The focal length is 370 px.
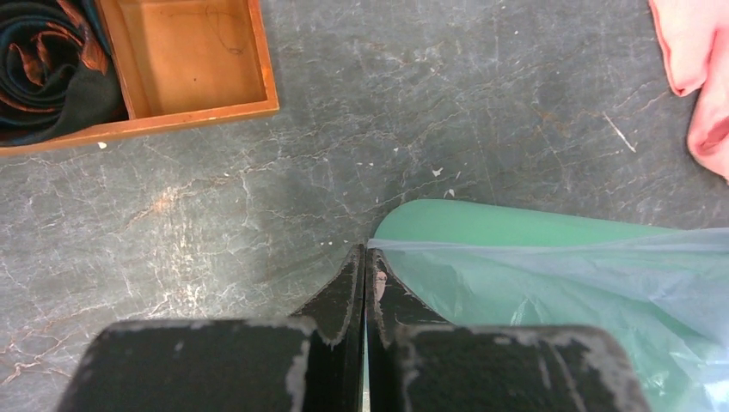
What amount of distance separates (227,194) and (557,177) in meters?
0.33

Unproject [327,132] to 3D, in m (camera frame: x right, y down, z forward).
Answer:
(-0.036, -0.062, 0.309)

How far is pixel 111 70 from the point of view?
212 millimetres

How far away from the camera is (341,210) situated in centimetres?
32.3

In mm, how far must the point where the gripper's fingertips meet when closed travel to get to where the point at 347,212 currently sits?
177

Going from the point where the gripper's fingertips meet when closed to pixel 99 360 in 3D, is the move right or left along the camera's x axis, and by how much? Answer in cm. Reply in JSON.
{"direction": "left", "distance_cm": 2.1}

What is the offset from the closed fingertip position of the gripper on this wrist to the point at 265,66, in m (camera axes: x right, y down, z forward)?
(-0.067, -0.111, 0.094)

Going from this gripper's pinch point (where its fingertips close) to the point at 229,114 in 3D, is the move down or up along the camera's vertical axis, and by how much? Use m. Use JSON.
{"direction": "up", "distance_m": 0.079}

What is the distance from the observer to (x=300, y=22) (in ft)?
0.95

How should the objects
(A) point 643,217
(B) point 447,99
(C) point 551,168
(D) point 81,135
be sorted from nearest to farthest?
1. (D) point 81,135
2. (B) point 447,99
3. (C) point 551,168
4. (A) point 643,217

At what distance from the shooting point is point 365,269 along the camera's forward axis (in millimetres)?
114

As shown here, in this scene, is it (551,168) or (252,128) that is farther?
(551,168)

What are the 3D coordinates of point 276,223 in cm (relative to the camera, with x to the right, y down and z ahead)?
(-7.8, 1.3, 30.7)

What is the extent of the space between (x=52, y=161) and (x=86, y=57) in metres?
0.10

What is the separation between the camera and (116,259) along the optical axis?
0.27 metres

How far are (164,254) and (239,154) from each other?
0.10 m

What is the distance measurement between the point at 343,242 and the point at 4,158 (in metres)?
0.24

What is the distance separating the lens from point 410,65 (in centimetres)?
32.4

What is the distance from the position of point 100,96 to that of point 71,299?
157 millimetres

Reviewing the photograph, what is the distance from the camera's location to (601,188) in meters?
0.41

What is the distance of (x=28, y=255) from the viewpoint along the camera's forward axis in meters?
0.26

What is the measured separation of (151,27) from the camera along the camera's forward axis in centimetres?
25.7

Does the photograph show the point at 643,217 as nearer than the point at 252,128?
No

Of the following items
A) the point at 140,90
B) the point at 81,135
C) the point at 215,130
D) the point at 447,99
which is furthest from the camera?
the point at 447,99

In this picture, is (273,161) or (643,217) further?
(643,217)

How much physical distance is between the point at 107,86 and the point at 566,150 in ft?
1.31

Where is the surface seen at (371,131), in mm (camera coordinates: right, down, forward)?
(1, -65, 321)
